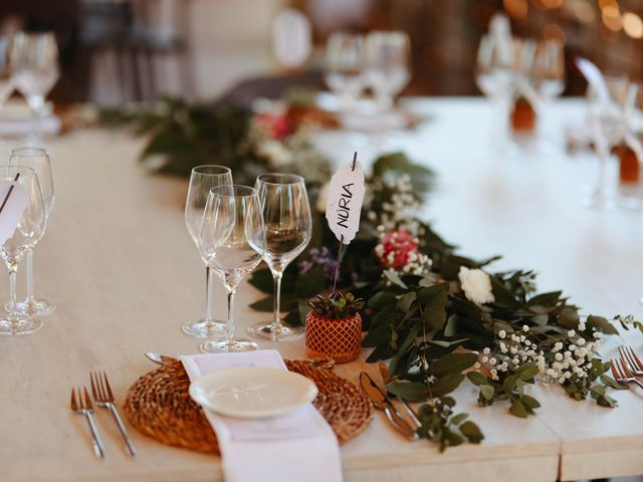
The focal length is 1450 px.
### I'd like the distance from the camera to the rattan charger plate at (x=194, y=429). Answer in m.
1.79 m.

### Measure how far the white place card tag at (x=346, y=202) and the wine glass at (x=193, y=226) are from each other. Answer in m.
0.22 m.

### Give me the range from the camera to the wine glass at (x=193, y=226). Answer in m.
2.05 m.

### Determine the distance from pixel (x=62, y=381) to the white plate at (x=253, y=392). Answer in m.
0.28 m.

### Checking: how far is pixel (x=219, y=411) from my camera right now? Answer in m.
1.77 m.

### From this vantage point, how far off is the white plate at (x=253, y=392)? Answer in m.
1.84 m.

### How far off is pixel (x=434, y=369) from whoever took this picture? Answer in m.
1.93 m.

